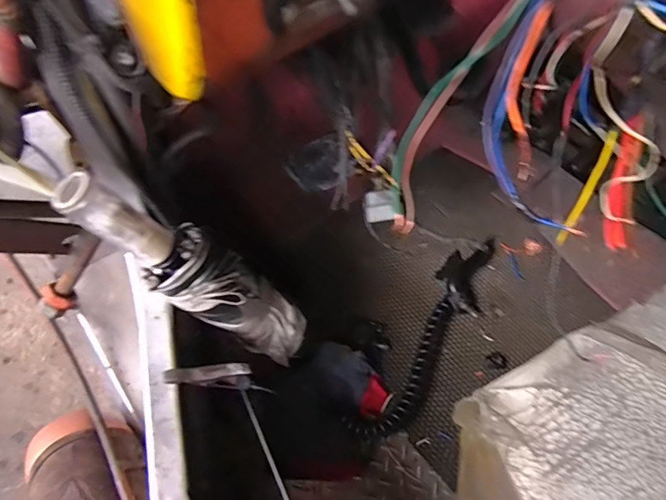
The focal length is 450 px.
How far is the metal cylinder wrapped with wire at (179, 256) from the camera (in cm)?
40.8
